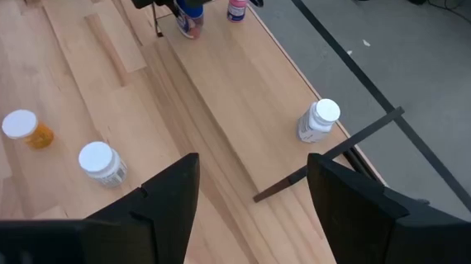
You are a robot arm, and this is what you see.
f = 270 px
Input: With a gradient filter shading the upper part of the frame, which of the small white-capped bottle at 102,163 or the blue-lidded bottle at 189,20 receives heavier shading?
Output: The blue-lidded bottle.
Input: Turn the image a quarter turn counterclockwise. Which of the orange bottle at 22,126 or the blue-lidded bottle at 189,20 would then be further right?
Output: The orange bottle.
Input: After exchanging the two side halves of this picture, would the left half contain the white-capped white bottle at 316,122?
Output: Yes.
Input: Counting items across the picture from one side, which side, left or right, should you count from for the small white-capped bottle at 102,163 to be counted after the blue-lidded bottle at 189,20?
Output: Right.
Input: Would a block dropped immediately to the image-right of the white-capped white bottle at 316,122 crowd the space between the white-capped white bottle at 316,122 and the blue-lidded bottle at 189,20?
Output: No.
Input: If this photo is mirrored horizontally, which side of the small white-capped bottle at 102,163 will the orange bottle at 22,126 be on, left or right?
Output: Right.
